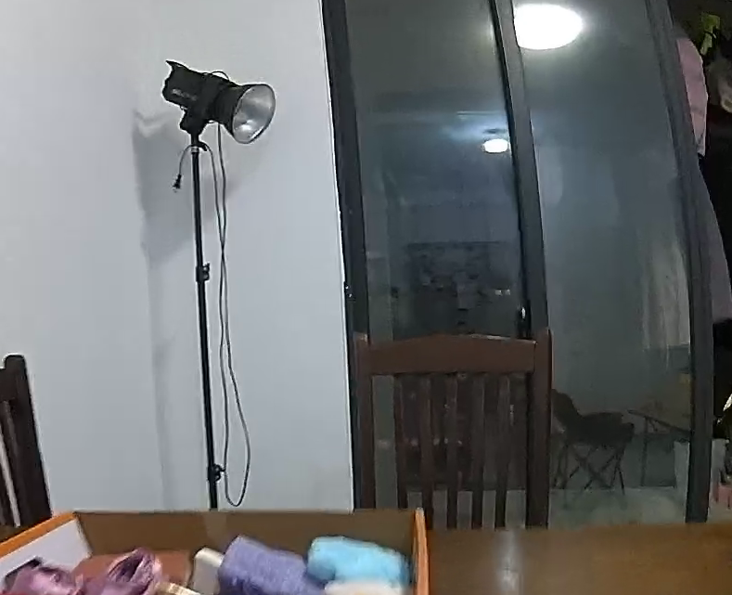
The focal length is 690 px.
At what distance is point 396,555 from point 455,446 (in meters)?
0.976

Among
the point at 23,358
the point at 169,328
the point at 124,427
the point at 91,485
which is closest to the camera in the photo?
the point at 23,358

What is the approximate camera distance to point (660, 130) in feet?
7.194

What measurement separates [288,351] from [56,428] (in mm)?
799

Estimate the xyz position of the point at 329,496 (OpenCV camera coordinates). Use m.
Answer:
(-0.106, 0.602, 2.041)

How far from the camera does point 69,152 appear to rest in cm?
160.9

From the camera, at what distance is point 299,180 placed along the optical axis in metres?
2.116

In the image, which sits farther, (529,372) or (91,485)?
(91,485)

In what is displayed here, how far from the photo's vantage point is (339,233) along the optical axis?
2.104 m

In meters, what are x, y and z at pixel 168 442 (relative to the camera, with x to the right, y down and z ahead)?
(-0.619, 0.446, 2.069)

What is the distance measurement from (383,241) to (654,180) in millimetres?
952

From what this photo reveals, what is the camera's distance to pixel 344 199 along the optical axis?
84.84 inches

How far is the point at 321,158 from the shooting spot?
6.964 feet

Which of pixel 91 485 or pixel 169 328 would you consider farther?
pixel 169 328

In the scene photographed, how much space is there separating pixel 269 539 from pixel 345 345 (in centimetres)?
151.0

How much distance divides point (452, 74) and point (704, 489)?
158.4cm

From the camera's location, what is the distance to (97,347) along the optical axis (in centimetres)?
170.1

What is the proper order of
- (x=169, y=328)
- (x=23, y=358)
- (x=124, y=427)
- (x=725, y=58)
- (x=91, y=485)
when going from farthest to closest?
(x=725, y=58), (x=169, y=328), (x=124, y=427), (x=91, y=485), (x=23, y=358)

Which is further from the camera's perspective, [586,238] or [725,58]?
[725,58]

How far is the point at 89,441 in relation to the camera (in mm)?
1605

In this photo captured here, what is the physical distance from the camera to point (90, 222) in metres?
1.709

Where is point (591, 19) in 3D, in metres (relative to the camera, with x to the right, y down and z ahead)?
(0.807, -1.014, 2.220)

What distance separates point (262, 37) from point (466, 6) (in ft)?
2.309
